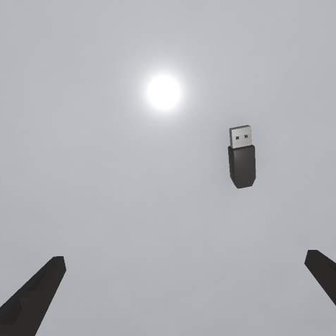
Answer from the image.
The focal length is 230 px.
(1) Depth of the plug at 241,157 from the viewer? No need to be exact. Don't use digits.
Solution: fourteen centimetres
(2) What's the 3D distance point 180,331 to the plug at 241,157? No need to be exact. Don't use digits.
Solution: seventeen centimetres
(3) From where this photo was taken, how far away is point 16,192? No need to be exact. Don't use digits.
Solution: fifteen centimetres
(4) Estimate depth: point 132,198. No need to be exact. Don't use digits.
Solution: fifteen centimetres
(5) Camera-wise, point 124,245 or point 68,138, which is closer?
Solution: point 68,138
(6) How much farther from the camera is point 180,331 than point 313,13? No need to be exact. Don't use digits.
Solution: eight centimetres
